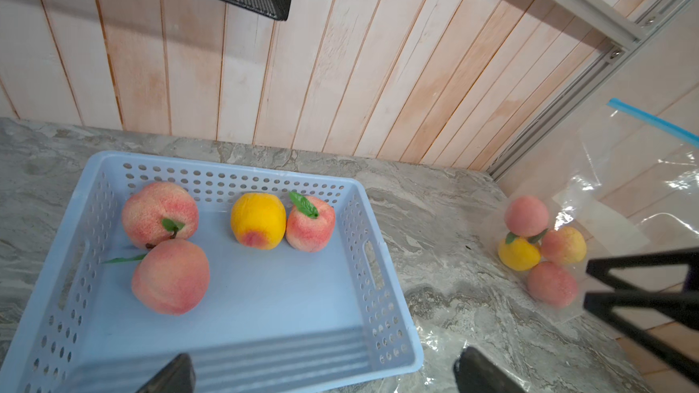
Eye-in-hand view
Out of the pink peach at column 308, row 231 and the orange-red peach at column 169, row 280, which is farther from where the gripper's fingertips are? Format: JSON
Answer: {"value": "pink peach"}
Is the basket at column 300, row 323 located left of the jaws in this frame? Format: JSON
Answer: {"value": true}
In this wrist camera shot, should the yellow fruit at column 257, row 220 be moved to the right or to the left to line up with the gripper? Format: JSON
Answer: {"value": "right"}
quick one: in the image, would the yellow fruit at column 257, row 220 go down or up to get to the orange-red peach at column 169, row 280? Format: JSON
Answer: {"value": "down"}
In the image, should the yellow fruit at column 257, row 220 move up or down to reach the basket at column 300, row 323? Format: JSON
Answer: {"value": "down"}
